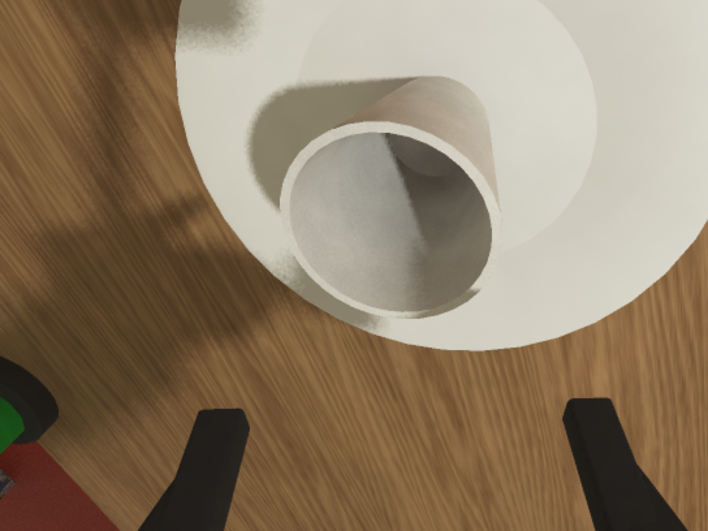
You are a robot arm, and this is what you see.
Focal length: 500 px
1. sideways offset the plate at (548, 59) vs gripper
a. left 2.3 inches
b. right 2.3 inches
b
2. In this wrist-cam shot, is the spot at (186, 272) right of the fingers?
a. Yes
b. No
b
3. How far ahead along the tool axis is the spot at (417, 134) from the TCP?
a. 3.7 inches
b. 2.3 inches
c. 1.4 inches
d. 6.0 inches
b
